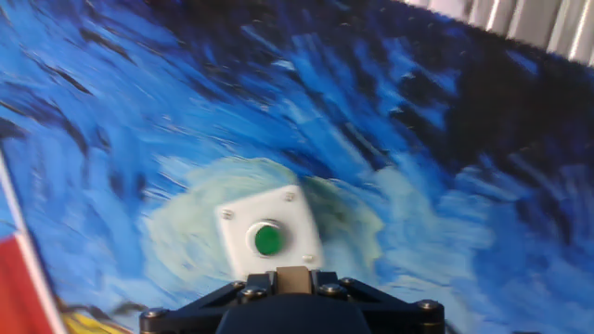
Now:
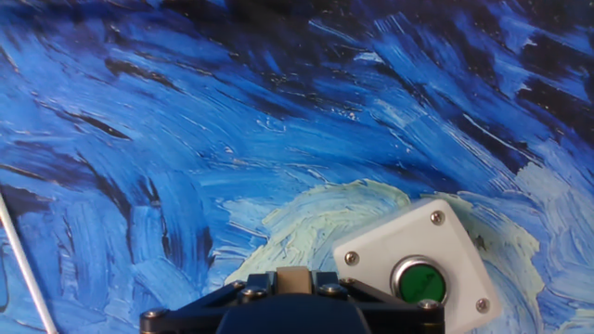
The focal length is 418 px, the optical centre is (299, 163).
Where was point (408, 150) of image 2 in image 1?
[302, 142]
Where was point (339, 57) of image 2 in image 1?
[262, 60]
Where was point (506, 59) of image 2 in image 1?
[387, 85]
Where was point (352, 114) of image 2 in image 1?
[265, 107]
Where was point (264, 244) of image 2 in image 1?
[184, 192]
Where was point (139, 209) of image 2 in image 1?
[94, 150]
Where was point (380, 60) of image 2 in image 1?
[293, 69]
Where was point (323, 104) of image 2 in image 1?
[244, 95]
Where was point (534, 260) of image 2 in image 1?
[376, 235]
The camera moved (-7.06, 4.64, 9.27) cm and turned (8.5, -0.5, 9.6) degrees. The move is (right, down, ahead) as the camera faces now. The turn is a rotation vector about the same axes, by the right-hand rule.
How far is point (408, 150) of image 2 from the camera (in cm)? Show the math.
In image 1: (302, 142)
Lens distortion: small
Corrected for the turn = (302, 142) rotated by (-8.5, 0.5, -9.6) degrees = (307, 203)
Disparity in x = 307 - 408 = -101 px
Pixels from centre = 307 - 299 = 8 px
Depth = (focal length × move right - pixels from centre × move ahead) / disparity = (418 × (-7.06) - 8 × 9.27) / (-101) = (-2951.08 - 74.16) / (-101) = -3025.24 / (-101) = 30.0 cm
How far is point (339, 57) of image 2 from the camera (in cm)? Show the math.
In image 1: (262, 60)
Lens distortion: small
Corrected for the turn = (262, 60) rotated by (-8.5, 0.5, -9.6) degrees = (255, 131)
Disparity in x = 255 - 339 = -84 px
Pixels from centre = 255 - 299 = -44 px
Depth = (focal length × move right - pixels from centre × move ahead) / disparity = (418 × (-7.06) - (-44) × 9.27) / (-84) = (-2951.08 - (-407.88)) / (-84) = -2543.2 / (-84) = 30.3 cm
